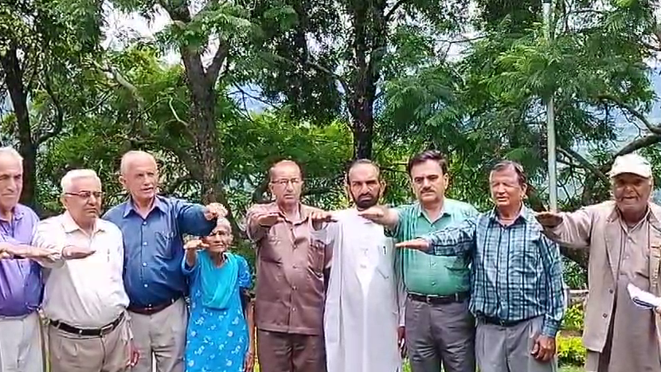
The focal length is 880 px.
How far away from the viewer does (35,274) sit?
145 inches

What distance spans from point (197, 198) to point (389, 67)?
2566 mm

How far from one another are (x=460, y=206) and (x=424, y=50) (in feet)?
14.9

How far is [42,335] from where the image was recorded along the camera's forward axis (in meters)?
3.77

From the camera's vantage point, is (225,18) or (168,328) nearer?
(168,328)

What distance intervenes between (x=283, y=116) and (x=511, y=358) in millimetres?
5980

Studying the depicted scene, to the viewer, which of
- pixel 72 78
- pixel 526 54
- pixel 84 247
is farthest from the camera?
pixel 72 78

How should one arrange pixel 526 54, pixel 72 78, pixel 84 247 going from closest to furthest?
pixel 84 247 < pixel 526 54 < pixel 72 78

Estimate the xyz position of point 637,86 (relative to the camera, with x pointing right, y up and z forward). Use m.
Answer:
(2.92, 0.95, 8.36)

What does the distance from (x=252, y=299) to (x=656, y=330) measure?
187 cm

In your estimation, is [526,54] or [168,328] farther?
[526,54]

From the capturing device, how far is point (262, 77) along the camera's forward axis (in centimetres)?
894

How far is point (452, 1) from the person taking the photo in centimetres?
896

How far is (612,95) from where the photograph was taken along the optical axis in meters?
8.26

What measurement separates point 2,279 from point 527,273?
7.10ft

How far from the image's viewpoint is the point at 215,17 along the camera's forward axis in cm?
758

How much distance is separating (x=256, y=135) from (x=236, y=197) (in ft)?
2.34

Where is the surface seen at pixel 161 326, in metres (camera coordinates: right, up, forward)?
(-0.76, -0.63, 3.97)

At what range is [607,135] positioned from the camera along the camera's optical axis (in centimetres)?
885

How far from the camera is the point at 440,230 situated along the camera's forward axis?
395cm

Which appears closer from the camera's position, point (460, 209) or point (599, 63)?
point (460, 209)

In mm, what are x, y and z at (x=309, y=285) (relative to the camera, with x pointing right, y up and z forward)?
(-97, -460, 4077)

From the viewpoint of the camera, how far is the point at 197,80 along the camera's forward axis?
8.90 meters
